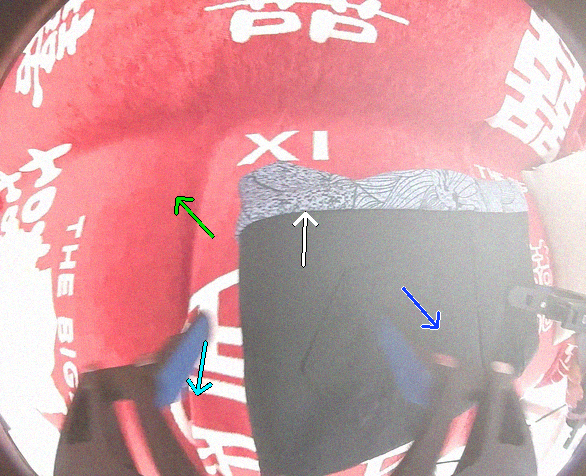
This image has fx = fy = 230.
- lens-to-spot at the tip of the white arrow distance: 114 millimetres
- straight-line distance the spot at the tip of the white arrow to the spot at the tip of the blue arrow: 112 millimetres
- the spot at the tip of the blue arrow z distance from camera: 121 millimetres
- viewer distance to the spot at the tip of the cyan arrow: 172 millimetres
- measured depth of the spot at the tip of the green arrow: 228 millimetres
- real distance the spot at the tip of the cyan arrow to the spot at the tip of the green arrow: 209 millimetres
